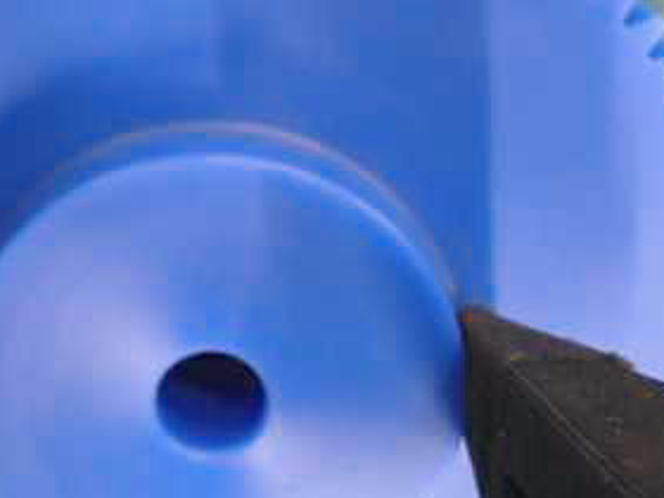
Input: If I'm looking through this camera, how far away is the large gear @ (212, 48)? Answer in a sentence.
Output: Looking through the camera, the large gear @ (212, 48) is about 0.167 m away.
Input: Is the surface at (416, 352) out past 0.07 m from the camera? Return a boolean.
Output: true
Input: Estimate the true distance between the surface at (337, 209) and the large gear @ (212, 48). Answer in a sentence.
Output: A string stretched from the surface at (337, 209) to the large gear @ (212, 48) would measure 0.023 m.
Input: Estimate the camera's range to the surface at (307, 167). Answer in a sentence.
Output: The camera is separated from the surface at (307, 167) by 0.164 m.
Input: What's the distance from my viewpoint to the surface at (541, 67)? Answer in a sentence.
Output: The photo places the surface at (541, 67) at a depth of 0.171 m.
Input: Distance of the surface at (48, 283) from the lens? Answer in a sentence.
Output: Relative to the camera, the surface at (48, 283) sits at a depth of 0.165 m.
